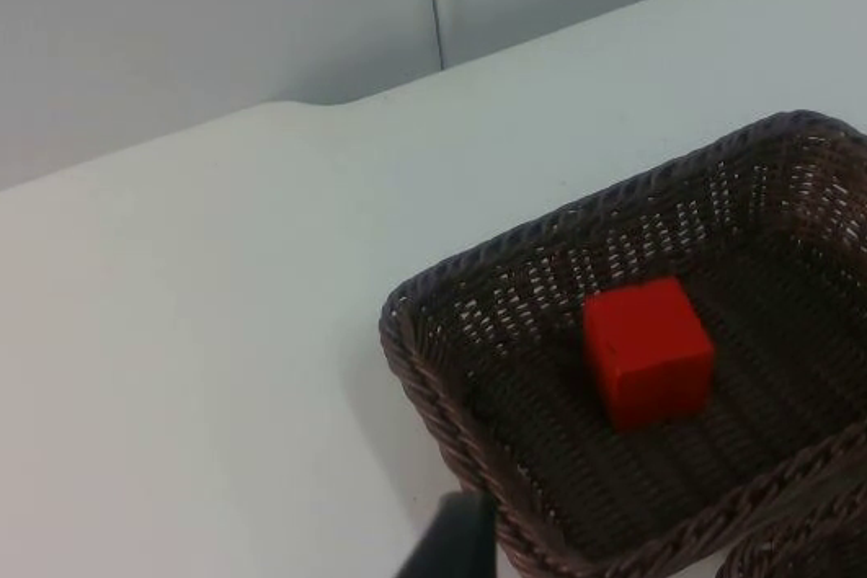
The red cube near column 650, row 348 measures 5.9 cm across.
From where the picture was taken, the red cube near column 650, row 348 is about 47.2 cm away.
